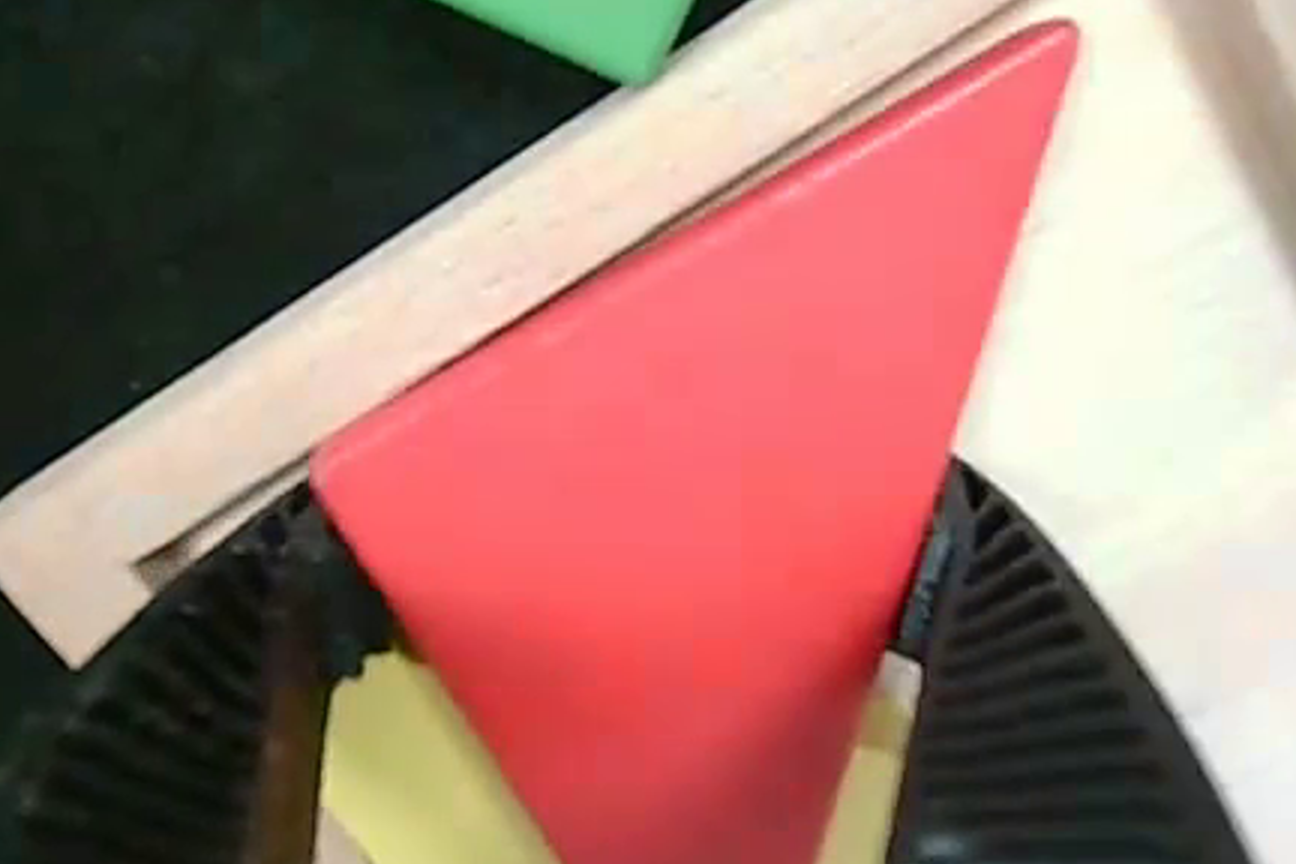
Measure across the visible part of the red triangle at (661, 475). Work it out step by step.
Actual size ≈ 4.6 cm
Opposite edges: (410, 393), (912, 557)
Size in the image = √((912 - 410)² + (557 - 393)²) = 528 px
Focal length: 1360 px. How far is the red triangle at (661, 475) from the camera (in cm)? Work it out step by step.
Depth = focal length × actual size / size in the image = 1360 × 4.6 / 528 = 11.8 cm
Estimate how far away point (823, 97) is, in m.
0.112
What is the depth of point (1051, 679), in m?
0.097
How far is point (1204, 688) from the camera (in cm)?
13.8
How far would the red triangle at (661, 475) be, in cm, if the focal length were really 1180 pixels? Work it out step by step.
Depth = focal length × actual size / size in the image = 1180 × 4.6 / 528 = 10.3 cm
